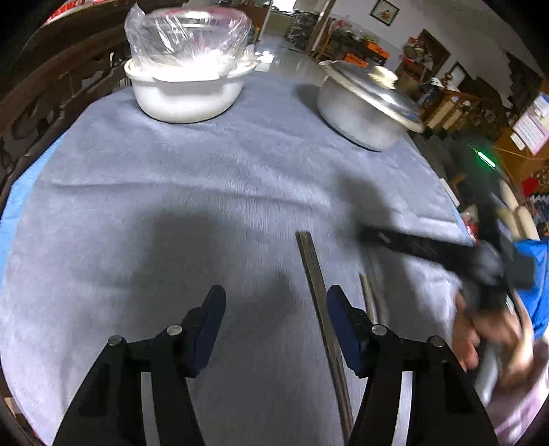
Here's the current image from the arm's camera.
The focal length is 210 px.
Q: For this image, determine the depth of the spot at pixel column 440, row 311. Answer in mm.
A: About 218 millimetres from the camera.
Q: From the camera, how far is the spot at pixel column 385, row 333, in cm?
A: It's roughly 6.7 centimetres from the lens.
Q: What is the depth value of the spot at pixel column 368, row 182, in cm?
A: The depth is 28.2 centimetres.
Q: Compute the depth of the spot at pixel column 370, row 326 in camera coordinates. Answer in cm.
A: Close to 7.4 centimetres.
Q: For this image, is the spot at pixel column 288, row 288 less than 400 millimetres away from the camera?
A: yes
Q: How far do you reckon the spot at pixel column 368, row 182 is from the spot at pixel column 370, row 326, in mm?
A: approx 258 millimetres
